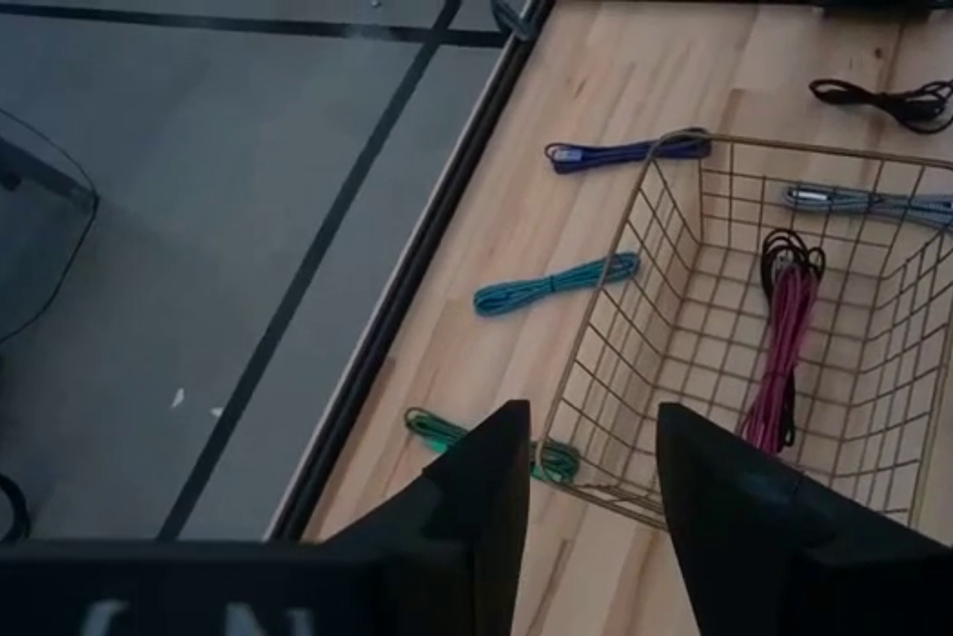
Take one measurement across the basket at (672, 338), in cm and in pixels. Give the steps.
Actual size ≈ 29.1 cm
Opposite edges: (590, 302), (943, 372)
Size in pixels = sqrt((943 - 590)^2 + (372 - 302)^2) = 360 px
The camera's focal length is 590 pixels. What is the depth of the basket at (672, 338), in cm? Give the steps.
Distance = focal length * actual size / size in pixels = 590 * 29.1 / 360 = 47.7 cm
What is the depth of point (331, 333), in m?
1.714
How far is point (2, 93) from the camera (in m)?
2.864
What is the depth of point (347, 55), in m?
2.198
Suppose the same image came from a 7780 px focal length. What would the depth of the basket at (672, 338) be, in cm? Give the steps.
Distance = focal length * actual size / size in pixels = 7780 * 29.1 / 360 = 628.9 cm
